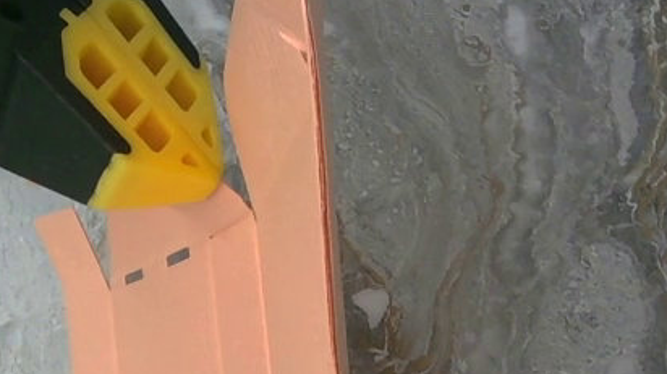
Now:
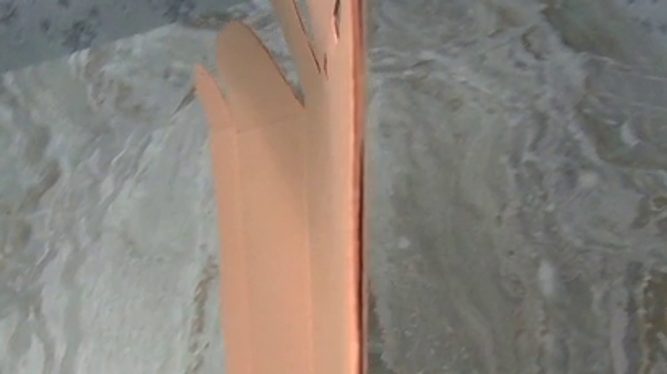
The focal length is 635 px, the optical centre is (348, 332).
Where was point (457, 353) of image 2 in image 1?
[408, 159]
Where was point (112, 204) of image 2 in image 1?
out of view
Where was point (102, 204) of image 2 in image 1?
out of view
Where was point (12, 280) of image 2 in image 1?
out of view
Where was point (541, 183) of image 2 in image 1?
out of view
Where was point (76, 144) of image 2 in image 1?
out of view
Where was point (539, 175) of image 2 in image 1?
out of view
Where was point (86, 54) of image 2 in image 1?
out of view
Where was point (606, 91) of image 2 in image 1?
out of view
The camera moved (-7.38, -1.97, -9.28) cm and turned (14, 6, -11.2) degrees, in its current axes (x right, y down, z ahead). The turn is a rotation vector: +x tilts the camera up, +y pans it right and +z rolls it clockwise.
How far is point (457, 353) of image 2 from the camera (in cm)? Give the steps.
In image 1: (408, 159)
Lens distortion: small
Corrected for the turn = (408, 159) rotated by (-14, -6, 11.2) degrees = (357, 326)
Shift in x = 357 - 457 = -100 px
Pixels from centre = 357 - 348 = 9 px
Depth = (focal length · move right - pixels from centre · move ahead) / shift = (635 · (-7.38) - 9 · (-9.28)) / (-100) = (-4686.3 - (-83.52)) / (-100) = -4602.78 / (-100) = 46.0 cm
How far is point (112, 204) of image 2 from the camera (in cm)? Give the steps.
In image 1: out of view, so can't triangulate
Depth by eye ≈ 53.8 cm
